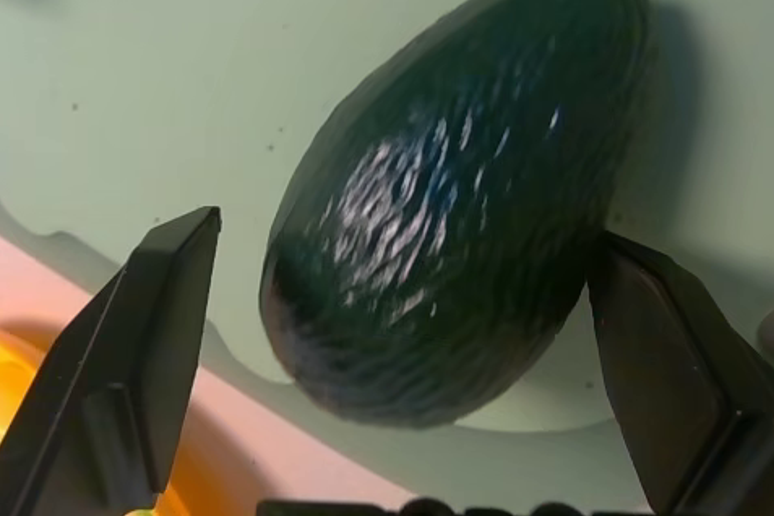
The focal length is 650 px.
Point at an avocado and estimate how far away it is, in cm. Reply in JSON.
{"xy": [442, 211], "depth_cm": 8.8}
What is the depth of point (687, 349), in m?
0.086
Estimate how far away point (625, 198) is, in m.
0.121
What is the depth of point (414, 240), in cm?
8.9
